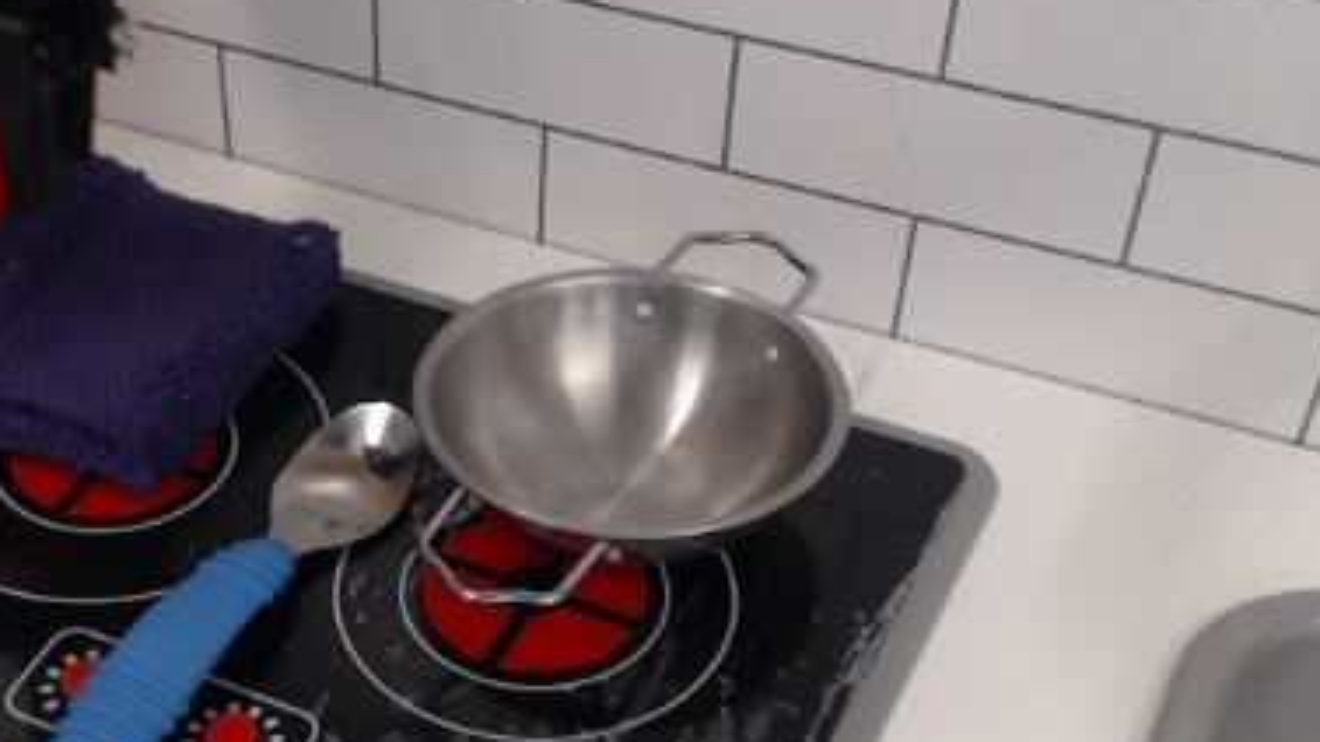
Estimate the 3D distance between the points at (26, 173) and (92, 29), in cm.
4.0
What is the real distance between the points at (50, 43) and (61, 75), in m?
0.009
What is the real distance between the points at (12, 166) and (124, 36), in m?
0.041
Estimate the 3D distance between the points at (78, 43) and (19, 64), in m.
0.014
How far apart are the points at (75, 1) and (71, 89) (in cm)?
2.8
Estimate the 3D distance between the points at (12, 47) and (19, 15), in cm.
0.7
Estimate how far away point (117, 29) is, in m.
0.464
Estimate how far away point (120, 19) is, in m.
0.464
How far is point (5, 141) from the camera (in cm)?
48.2
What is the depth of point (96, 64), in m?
0.467
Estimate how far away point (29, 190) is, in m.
0.489
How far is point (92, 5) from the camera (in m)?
0.459
